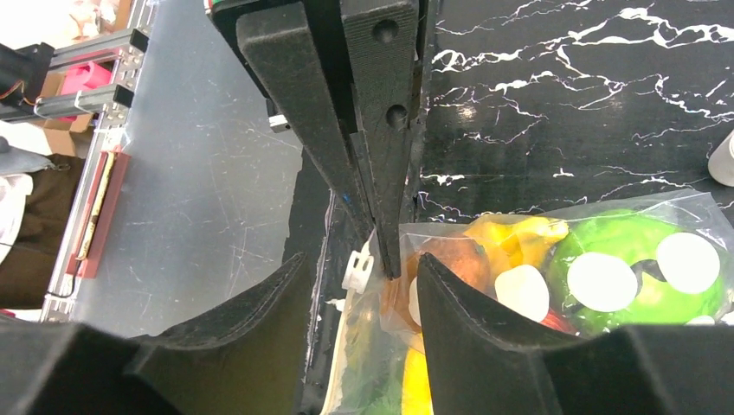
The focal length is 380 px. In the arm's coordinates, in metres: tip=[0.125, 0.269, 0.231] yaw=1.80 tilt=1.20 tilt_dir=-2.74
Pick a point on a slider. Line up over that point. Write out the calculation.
Slider: at (357, 271)
Spot straight below the gripper: (366, 260)
Error right in the picture ≈ -0.002 m
Error up in the picture ≈ -0.005 m
Picture right, in the arm's axes = (cos(yaw), sin(yaw)) = (cos(1.80), sin(1.80)) = (-0.227, 0.974)
Picture up, in the arm's axes = (-sin(yaw), cos(yaw)) = (-0.974, -0.227)
Move = error right * picture right + error up * picture up = -0.002 * (-0.227, 0.974) + (-0.005) * (-0.974, -0.227) = (0.005, -0.001) m
New position = tip + move = (0.125, 0.269) + (0.005, -0.001) = (0.130, 0.268) m
Length of the move = sqrt(0.005^2 + (-0.001)^2) = 0.005 m
Lined up to begin with (within 0.02 m)? 0.005 < 0.02, so yes
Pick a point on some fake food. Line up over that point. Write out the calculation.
Fake food: at (636, 260)
Spot straight below the gripper: (366, 260)
Error right in the picture ≈ 0.109 m
Error up in the picture ≈ 0.002 m
Picture right, in the arm's axes = (cos(yaw), sin(yaw)) = (cos(1.80), sin(1.80)) = (-0.227, 0.974)
Picture up, in the arm's axes = (-sin(yaw), cos(yaw)) = (-0.974, -0.227)
Move = error right * picture right + error up * picture up = 0.109 * (-0.227, 0.974) + 0.002 * (-0.974, -0.227) = (-0.027, 0.106) m
New position = tip + move = (0.125, 0.269) + (-0.027, 0.106) = (0.098, 0.375) m
Length of the move = sqrt((-0.027)^2 + 0.106^2) = 0.109 m
Lined up to begin with (within 0.02 m)? 0.109 >= 0.02, so no
